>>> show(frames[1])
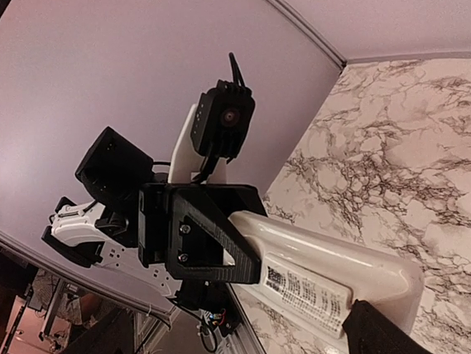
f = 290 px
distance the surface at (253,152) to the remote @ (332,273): 74 centimetres
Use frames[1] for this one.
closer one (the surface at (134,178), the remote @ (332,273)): the remote @ (332,273)
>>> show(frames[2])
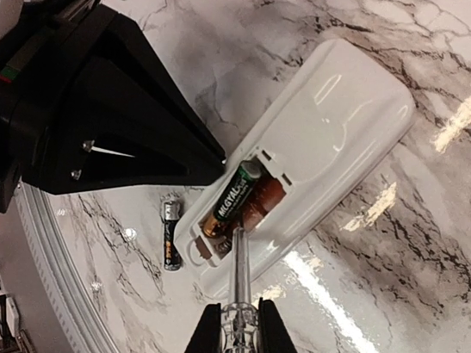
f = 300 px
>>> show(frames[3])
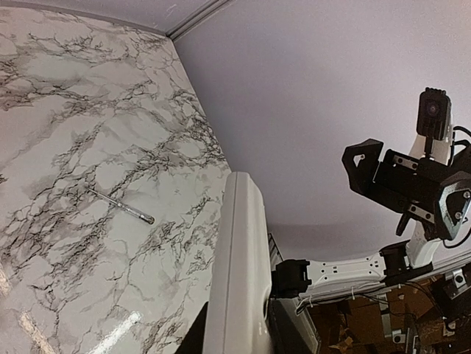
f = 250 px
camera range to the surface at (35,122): 27 centimetres
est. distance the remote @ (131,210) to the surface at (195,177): 21 centimetres
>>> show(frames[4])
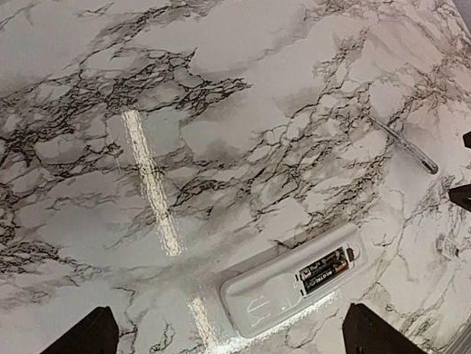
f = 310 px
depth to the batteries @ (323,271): 23 centimetres
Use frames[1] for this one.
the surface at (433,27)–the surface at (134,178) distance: 63 centimetres
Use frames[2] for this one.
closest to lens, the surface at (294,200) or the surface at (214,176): the surface at (294,200)
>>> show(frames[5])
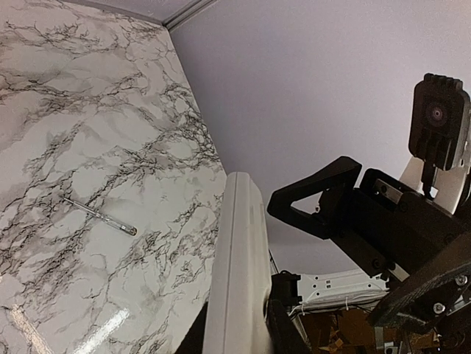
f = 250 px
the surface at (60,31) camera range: 30 centimetres
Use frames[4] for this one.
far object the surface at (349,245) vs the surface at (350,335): the surface at (349,245)
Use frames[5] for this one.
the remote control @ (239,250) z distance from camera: 9 centimetres
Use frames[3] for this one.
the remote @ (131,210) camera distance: 38 centimetres
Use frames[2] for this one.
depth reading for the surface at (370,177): 11 centimetres
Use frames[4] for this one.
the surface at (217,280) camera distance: 22 centimetres
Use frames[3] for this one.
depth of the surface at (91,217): 31 centimetres
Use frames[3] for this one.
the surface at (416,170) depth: 22 centimetres
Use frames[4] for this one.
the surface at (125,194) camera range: 21 centimetres
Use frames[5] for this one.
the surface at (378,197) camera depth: 17 centimetres
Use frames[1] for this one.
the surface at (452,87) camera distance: 41 centimetres
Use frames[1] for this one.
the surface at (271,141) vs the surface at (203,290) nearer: the surface at (203,290)
